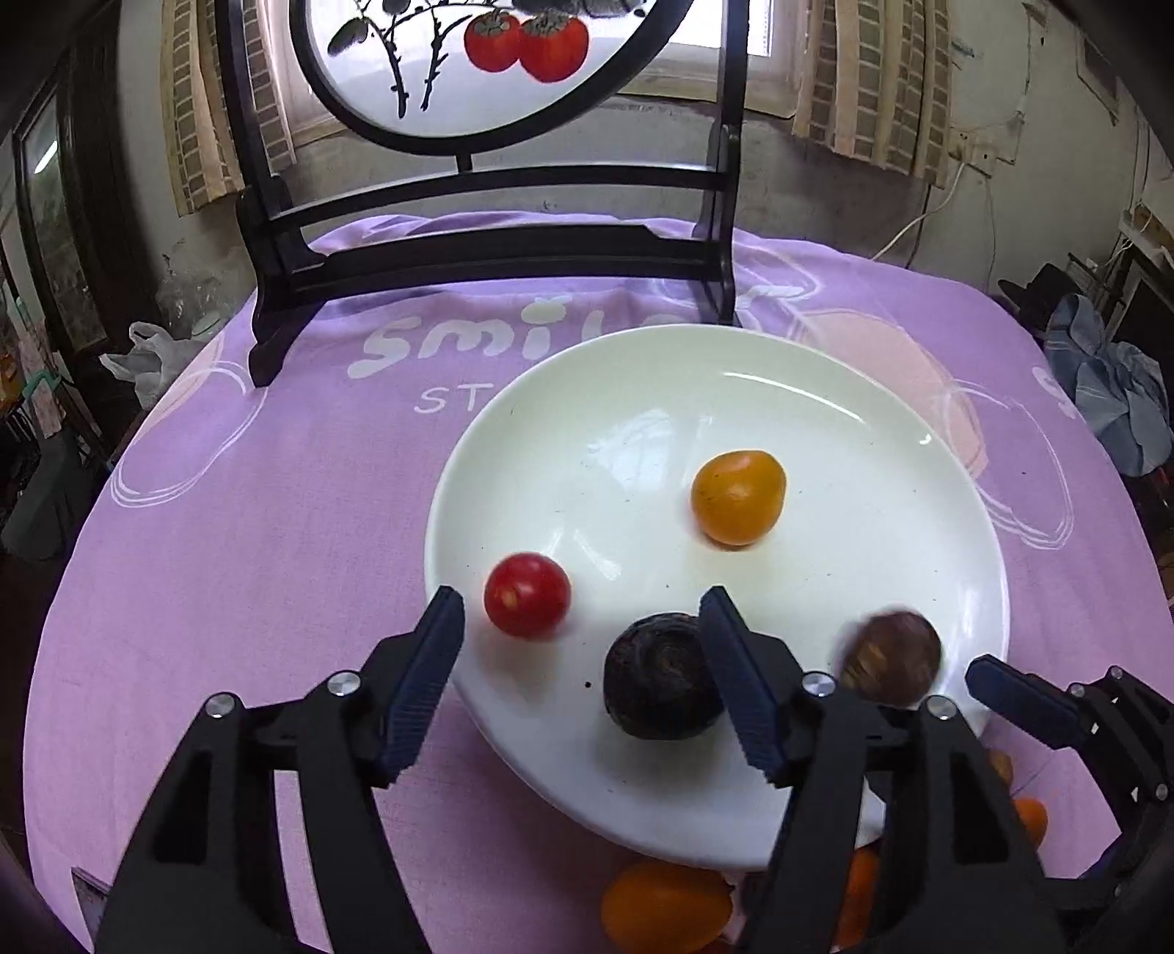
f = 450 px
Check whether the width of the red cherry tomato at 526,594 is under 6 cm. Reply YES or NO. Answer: YES
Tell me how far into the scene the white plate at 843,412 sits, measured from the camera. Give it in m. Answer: 0.222 m
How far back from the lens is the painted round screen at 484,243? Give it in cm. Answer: 28.7 cm
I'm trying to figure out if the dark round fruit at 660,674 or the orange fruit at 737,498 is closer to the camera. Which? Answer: The dark round fruit
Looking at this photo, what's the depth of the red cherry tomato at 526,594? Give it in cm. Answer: 14.1 cm
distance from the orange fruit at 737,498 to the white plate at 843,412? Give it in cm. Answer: 11.8 cm
